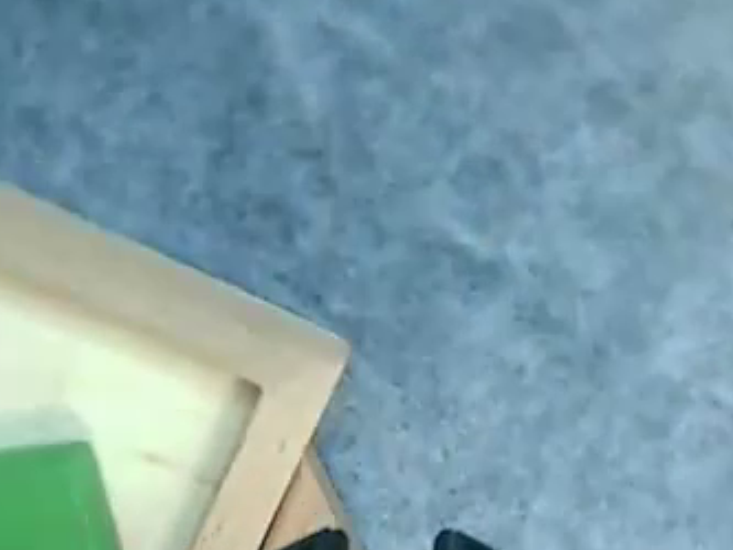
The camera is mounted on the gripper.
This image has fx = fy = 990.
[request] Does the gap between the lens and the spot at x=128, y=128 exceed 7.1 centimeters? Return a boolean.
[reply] True
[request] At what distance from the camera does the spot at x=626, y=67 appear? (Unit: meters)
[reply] It's 0.139 meters away.
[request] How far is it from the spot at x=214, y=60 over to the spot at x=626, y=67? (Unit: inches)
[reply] 2.2 inches or so.
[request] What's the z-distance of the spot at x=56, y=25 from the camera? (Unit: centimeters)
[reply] Around 14.2 centimeters.
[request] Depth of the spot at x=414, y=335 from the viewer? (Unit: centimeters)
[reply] The depth is 14.9 centimeters.
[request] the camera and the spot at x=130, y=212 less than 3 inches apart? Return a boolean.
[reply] False
